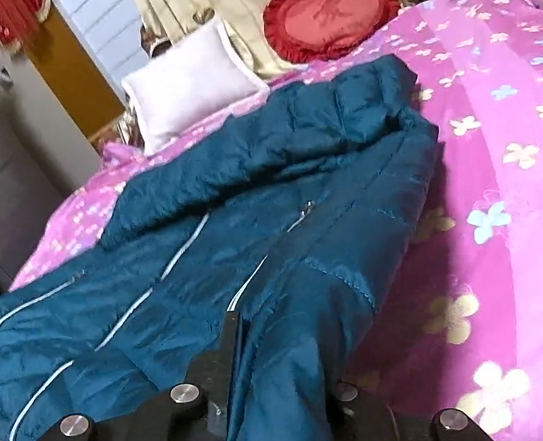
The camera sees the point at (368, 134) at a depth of 342 mm.
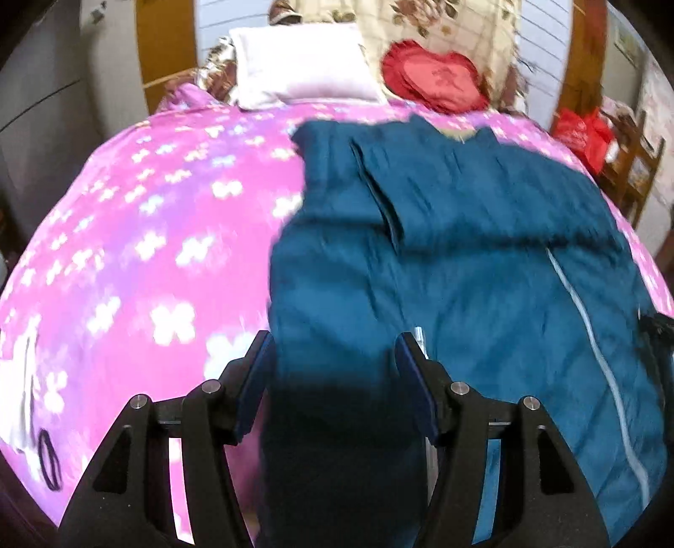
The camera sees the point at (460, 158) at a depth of 209 mm.
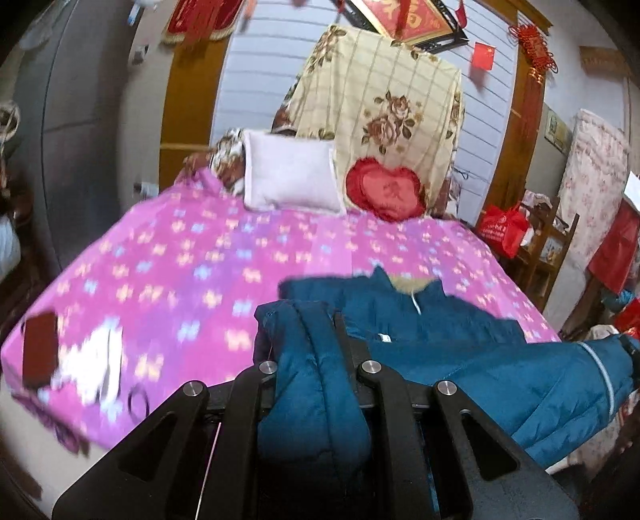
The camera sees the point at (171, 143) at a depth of 1137 mm.
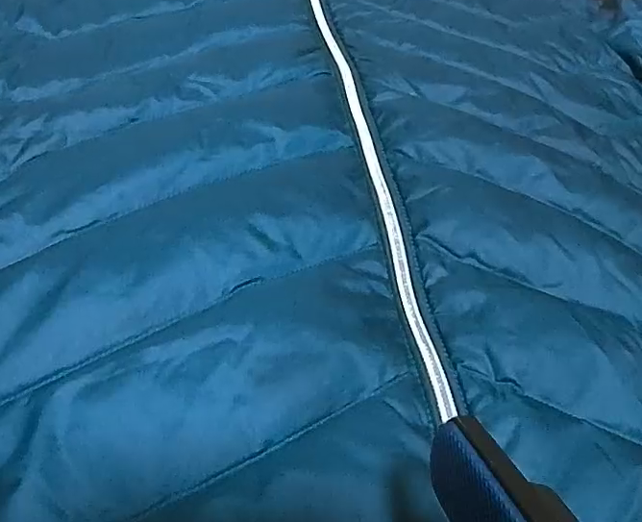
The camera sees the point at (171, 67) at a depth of 272 mm.
